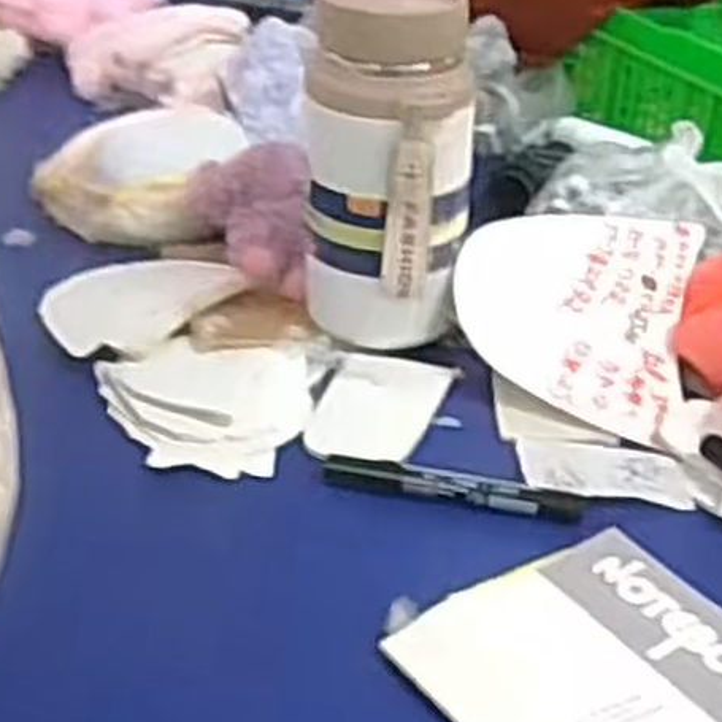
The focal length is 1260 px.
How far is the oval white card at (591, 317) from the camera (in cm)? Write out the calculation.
Edges: (454, 270), (695, 270)
Real size: about 14.4 cm
Size in pixels = 695 - 454 = 241 px
Distance from the camera = focal length * real size / size in pixels = 1260 * 14.4 / 241 = 75.3 cm
